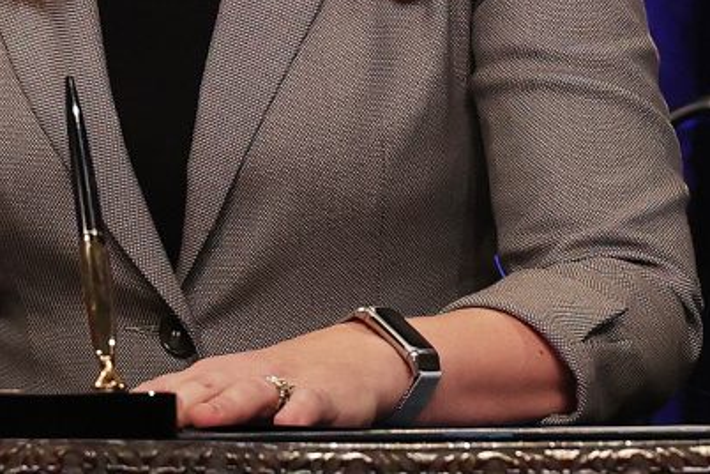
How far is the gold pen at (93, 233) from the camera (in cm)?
197.8
